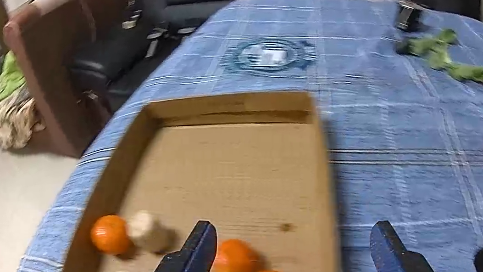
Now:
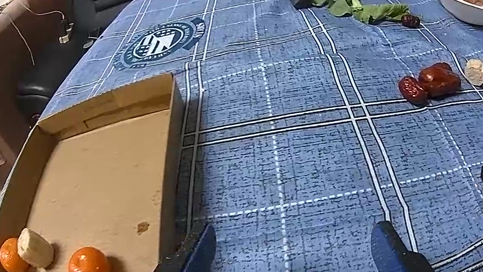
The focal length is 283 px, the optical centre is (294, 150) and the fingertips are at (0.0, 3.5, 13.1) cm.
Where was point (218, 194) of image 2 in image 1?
[354, 207]
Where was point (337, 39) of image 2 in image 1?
[438, 91]
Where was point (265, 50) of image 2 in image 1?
[379, 89]
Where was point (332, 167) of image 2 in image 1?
[442, 198]
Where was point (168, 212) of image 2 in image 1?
[327, 217]
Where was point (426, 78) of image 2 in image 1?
out of view
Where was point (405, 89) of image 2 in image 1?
out of view
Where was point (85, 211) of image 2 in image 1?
[208, 202]
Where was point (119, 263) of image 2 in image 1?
[260, 258]
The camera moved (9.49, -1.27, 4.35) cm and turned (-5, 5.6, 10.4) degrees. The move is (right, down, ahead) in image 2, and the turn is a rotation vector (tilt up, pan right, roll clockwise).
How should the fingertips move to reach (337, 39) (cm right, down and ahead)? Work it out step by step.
Same point in image 1: (438, 91)
Lens distortion: too large to triangulate
Depth ≈ 31.8 cm
Right of the camera ≈ 5.2 cm
Down from the camera ≈ -13.3 cm
From the fingertips = (right, down, depth) - fingertips = (5.2, -13.3, 31.8) - (0.0, 3.5, 13.1) = (5.2, -16.8, 18.7) cm
Between the fingers? no
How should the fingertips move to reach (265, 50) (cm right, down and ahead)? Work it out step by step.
Same point in image 1: (379, 89)
Lens distortion: too large to triangulate
Depth ≈ 32.7 cm
Right of the camera ≈ -3.5 cm
Down from the camera ≈ -12.1 cm
From the fingertips = (right, down, depth) - fingertips = (-3.5, -12.1, 32.7) - (0.0, 3.5, 13.1) = (-3.5, -15.6, 19.6) cm
Between the fingers? no
